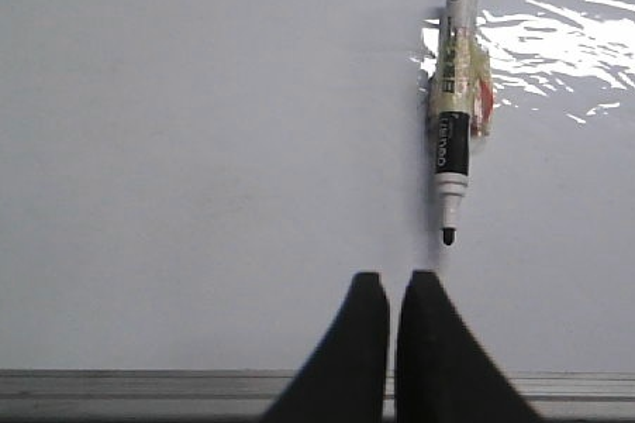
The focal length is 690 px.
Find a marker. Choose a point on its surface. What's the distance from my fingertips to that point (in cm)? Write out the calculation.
Where the fingertips would meet: pixel (392, 321), depth ≈ 11.6 cm
Marker: pixel (458, 28), depth ≈ 31.4 cm
Ahead = object depth − fingertip depth = 31.4 − 11.6 = 19.8 cm
Right of the fingertips ≈ 2.9 cm
Down from the fingertips ≈ -7.6 cm
Total distance = √(ahead² + right² + down²) = √(19.8² + 2.9² + (-7.6)²) = 21.4 cm
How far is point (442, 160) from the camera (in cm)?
29.8
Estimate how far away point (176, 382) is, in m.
0.279
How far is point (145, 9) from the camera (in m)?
0.344
